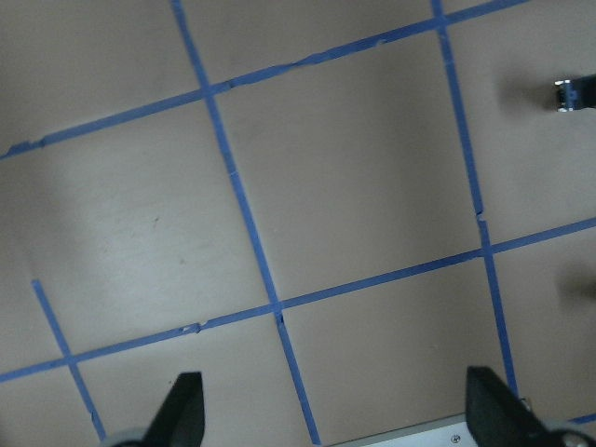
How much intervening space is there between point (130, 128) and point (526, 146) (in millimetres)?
404

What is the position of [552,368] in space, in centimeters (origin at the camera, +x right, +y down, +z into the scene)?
(29.4, 16.8, 50.2)

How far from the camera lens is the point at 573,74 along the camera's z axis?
428mm

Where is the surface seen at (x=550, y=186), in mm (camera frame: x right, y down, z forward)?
(263, -39, 454)

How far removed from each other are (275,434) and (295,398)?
0.055m

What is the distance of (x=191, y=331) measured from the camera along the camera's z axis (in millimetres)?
488

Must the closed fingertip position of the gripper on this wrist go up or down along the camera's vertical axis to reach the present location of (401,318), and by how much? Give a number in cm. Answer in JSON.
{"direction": "down", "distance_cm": 4.8}

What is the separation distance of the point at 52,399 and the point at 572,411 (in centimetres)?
61.7

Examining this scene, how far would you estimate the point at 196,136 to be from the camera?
440 mm

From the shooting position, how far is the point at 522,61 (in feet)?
1.395

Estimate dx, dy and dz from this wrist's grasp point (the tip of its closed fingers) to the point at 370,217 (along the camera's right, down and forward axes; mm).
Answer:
(63, -64, 300)

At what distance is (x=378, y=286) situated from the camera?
1.566 ft

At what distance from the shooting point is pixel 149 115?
0.434 metres

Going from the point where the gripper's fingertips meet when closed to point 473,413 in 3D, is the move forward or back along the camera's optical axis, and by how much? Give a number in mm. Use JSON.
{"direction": "back", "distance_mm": 20}

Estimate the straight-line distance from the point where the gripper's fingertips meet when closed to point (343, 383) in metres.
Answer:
0.369

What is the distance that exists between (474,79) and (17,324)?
1.825ft

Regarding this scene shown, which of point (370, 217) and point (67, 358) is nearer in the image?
point (370, 217)

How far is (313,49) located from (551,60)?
23.5cm

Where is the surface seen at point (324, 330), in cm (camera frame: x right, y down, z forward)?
(2.8, 12.0, 48.9)

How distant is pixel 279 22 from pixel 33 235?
1.112 feet

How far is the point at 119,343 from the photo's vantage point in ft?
1.609

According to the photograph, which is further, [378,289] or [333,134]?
[378,289]

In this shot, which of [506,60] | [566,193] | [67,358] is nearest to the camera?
[506,60]

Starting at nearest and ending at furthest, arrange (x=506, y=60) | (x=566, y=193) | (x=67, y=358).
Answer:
(x=506, y=60)
(x=566, y=193)
(x=67, y=358)

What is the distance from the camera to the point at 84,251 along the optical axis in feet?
1.529

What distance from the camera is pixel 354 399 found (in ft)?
1.669

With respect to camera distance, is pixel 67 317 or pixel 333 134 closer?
pixel 333 134
